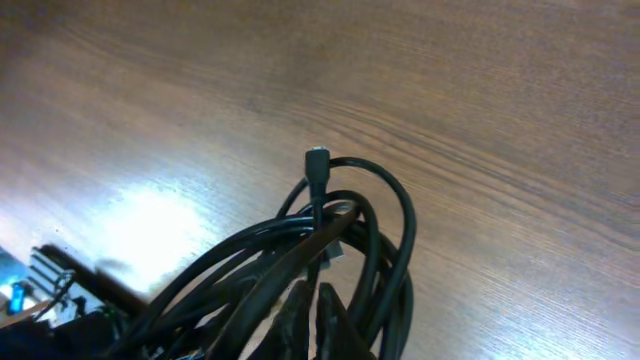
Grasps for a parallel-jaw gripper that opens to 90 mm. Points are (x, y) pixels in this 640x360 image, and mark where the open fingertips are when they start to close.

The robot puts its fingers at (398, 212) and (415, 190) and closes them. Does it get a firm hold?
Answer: Yes

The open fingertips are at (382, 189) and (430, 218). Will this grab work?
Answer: Yes

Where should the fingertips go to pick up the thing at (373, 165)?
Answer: [[364, 194], [397, 150]]

